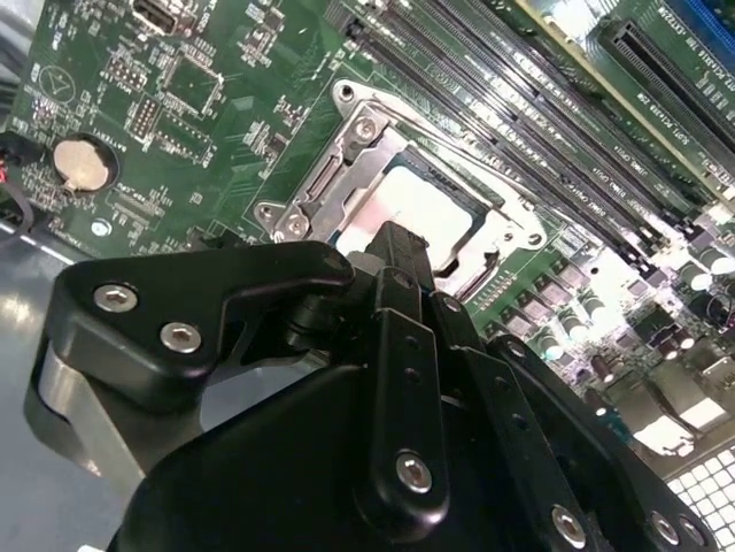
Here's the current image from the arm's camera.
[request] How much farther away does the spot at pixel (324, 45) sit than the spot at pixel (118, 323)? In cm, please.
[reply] approx. 8.7 centimeters
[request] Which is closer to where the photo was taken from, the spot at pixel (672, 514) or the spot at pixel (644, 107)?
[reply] the spot at pixel (672, 514)
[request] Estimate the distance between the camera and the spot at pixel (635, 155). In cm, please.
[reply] approx. 16.8 centimeters
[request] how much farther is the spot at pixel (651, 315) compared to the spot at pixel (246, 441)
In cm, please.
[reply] approx. 14.2 centimeters
